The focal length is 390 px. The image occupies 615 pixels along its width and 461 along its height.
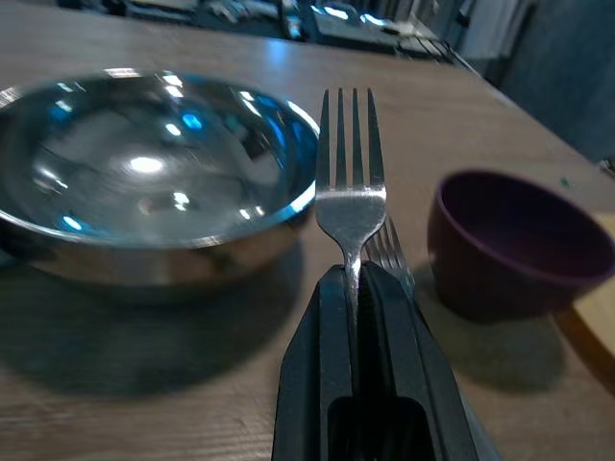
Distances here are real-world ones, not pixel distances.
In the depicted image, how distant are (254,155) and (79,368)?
0.146 m

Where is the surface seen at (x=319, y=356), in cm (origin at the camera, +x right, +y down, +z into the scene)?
(0.2, 2.4, 7.0)

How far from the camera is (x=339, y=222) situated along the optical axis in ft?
0.400

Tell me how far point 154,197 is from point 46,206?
2.20 inches

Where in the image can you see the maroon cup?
(519,241)

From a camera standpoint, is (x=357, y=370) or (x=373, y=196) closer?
(x=357, y=370)

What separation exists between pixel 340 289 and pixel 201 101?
7.67 inches

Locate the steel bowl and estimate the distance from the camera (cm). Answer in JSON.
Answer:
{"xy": [144, 172], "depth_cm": 23.8}

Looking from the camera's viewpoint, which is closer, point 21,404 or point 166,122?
point 21,404

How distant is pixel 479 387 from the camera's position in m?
0.194

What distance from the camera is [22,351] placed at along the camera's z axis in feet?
0.526

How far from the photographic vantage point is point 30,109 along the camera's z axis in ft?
0.638

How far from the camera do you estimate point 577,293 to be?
0.173 m

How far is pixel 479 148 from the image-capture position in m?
0.452

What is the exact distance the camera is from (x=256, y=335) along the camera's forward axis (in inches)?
7.52

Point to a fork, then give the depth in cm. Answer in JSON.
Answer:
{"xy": [351, 213], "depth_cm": 12.4}

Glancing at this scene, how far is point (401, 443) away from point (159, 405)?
0.124 m

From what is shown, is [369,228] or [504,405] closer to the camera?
[369,228]

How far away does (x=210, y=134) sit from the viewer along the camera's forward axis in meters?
0.248

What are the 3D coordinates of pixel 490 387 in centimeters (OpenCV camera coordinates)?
(9.1, 8.2, 19.6)
